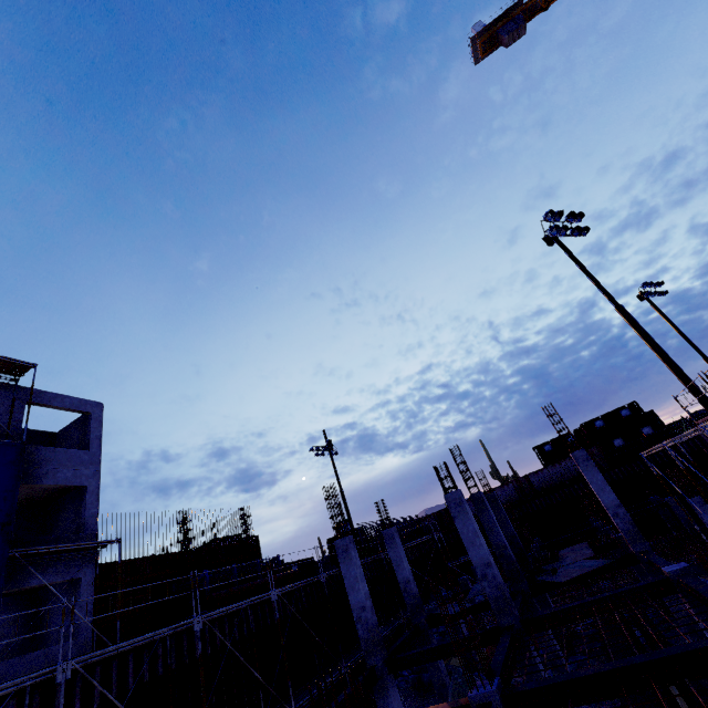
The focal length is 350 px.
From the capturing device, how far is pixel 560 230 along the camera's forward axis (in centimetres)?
1812

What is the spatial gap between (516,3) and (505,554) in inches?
2269

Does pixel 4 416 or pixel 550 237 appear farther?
pixel 550 237

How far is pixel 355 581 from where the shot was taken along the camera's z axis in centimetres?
1366

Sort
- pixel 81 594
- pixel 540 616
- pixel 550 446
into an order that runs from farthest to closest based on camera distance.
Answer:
pixel 550 446 > pixel 81 594 > pixel 540 616

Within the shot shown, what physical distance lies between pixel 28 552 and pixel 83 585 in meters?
3.54

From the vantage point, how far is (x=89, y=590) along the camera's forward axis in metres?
15.4

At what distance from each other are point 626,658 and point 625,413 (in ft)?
137

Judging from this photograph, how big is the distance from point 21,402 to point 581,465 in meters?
25.9

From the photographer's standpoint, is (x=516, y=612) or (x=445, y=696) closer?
(x=516, y=612)

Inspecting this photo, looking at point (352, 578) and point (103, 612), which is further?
point (103, 612)

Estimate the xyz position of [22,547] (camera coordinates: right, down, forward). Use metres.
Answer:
(-13.31, 7.75, 14.22)

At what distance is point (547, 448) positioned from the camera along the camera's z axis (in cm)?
4406

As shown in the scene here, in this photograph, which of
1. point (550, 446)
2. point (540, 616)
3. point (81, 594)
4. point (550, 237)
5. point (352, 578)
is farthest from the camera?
point (550, 446)

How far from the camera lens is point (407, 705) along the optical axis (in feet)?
60.1

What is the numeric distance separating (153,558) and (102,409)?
8535mm

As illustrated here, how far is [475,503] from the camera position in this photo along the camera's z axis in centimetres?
1709

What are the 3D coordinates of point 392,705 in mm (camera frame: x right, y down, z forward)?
(1274, 11720, 11812)

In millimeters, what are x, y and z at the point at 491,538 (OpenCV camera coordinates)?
(6353, 8496, 16328)

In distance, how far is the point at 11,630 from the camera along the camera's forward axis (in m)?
15.6

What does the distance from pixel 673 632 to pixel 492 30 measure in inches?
2283

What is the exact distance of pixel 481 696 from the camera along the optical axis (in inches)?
276

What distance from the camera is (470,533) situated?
1240 centimetres
